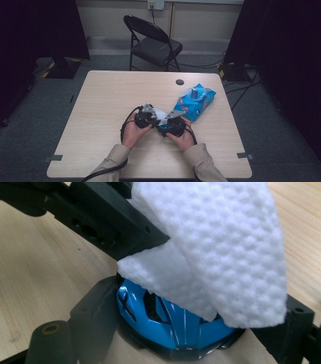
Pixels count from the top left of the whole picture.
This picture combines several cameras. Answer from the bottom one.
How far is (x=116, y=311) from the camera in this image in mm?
80

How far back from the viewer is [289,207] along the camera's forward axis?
153 mm

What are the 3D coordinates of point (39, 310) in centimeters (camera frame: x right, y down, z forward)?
(-6.9, 2.1, 10.6)

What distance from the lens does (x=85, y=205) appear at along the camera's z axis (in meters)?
0.064

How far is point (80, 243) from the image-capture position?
13.3 cm

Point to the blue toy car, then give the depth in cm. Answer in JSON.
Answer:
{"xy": [172, 318], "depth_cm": 7.5}

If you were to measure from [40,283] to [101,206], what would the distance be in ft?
0.266

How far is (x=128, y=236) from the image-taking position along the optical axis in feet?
0.231

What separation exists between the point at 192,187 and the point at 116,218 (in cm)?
2.8

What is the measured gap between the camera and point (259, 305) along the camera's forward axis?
0.054 metres

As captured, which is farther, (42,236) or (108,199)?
(42,236)

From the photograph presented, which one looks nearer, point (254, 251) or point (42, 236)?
point (254, 251)

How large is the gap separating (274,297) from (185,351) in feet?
0.126

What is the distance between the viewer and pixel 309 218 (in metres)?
0.145

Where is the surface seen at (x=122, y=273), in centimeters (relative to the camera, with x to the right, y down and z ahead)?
(-1.6, 0.0, 7.7)

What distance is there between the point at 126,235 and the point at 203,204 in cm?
3.0

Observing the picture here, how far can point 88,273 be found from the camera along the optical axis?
11.9 cm

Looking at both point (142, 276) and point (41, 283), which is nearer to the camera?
point (142, 276)
